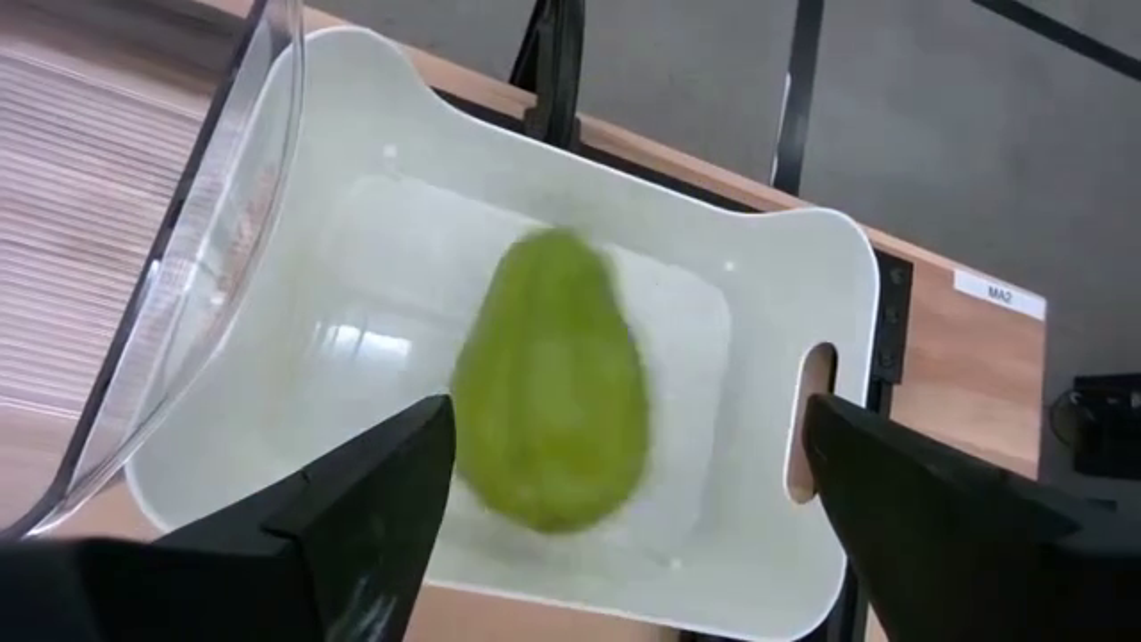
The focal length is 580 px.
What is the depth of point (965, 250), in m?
1.472
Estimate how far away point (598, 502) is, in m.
0.183
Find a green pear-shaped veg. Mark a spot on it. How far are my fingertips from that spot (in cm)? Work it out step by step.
Where the fingertips would meet: at (633, 423), depth ≈ 10.9 cm
Green pear-shaped veg: at (548, 377), depth ≈ 18.1 cm
Ahead = object depth - fingertip depth = 18.1 - 10.9 = 7.2 cm
Right of the fingertips ≈ -1.9 cm
Down from the fingertips ≈ -0.2 cm
Distance = sqrt(ahead^2 + right^2 + down^2) = sqrt(7.2^2 + (-1.9)^2 + (-0.2)^2) = 7.4 cm
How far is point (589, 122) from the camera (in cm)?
25.3
